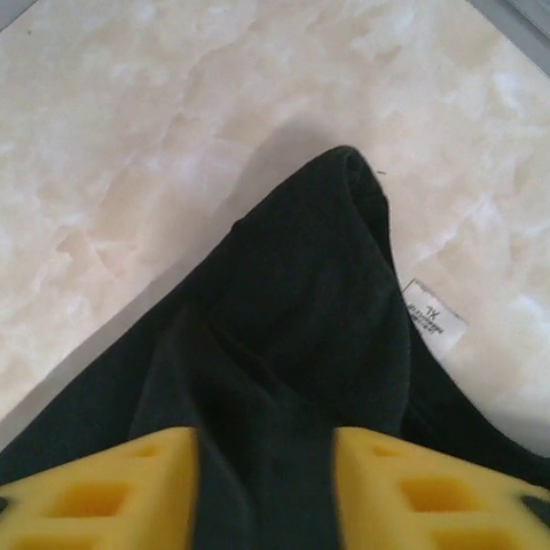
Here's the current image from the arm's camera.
Question: How far must the arm move sideways so the gripper is aligned with the white tag at (x=434, y=324) (cm)? Answer in JSON. Use signs: + is left.
Answer: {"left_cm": -7.3}

Question: In the approach direction, what's the distance between the fingertips and the white tag at (x=434, y=324) (cm)? Answer in JSON.
Answer: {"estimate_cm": 9.5}

